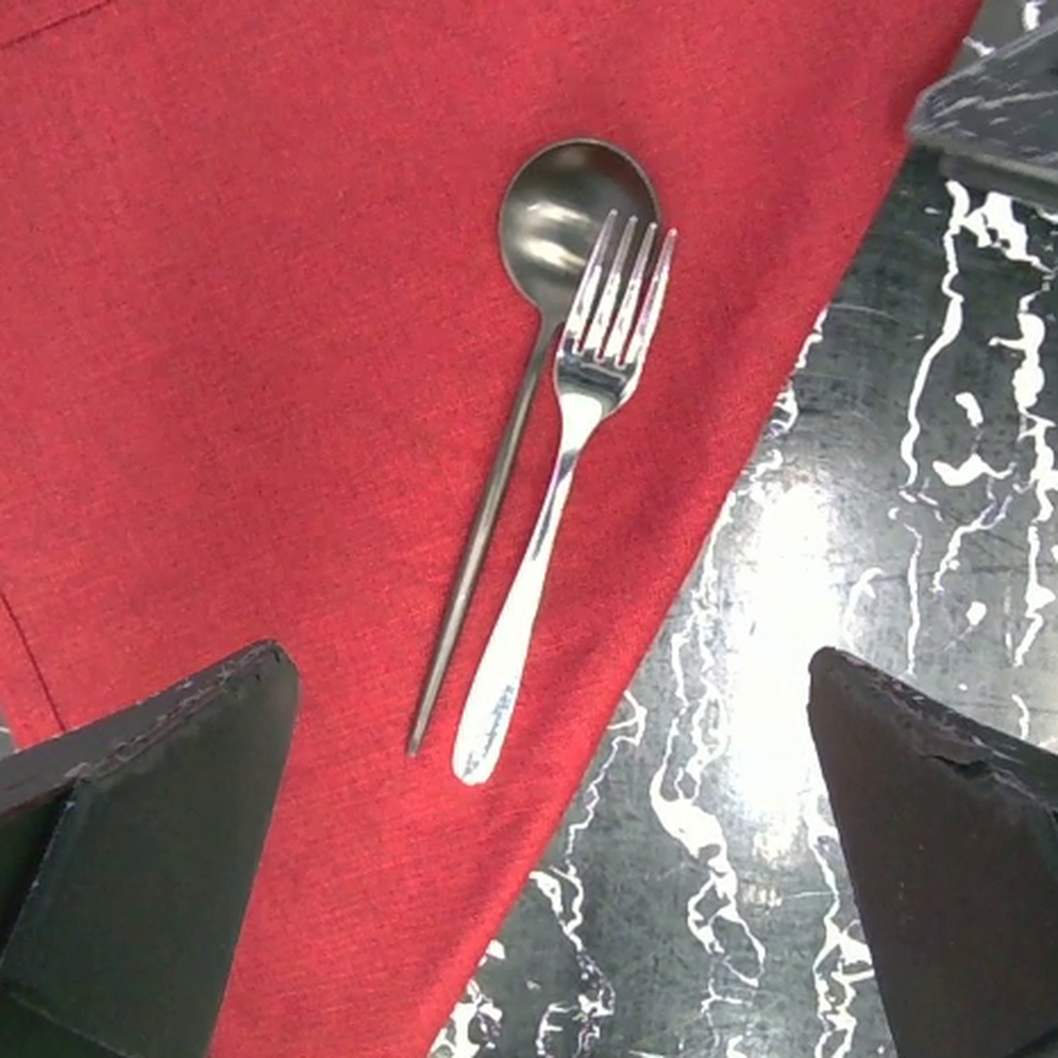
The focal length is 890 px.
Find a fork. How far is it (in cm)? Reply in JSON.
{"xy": [600, 353], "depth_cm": 28.0}
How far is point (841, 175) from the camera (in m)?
0.270
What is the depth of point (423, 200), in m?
0.281
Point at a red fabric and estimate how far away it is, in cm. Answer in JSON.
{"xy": [182, 316], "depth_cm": 29.2}
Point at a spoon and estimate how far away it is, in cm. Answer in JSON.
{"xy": [566, 191], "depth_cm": 26.3}
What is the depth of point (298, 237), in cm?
28.6
